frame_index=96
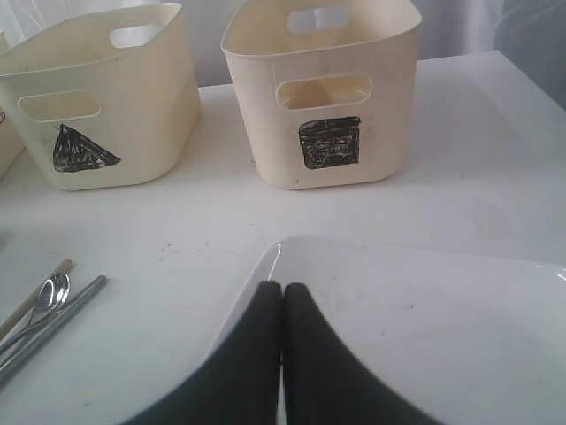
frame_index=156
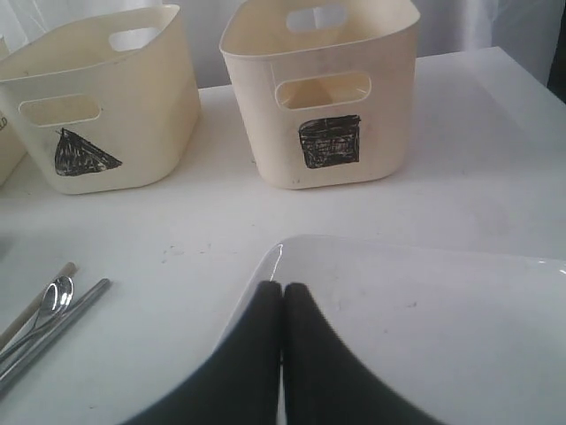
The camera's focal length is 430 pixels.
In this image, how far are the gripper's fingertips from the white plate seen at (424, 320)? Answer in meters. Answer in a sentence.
Right now, the white plate seen at (424, 320) is 0.226 m from the gripper tips.
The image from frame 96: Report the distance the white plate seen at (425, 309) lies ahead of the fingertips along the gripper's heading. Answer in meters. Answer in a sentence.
Counting only the direction the gripper points, the white plate seen at (425, 309) is ahead of the jaw tips by 0.170 m.
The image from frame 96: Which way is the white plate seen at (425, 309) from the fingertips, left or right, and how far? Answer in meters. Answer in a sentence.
The left/right gap between the gripper fingers and the white plate seen at (425, 309) measures 0.108 m right.
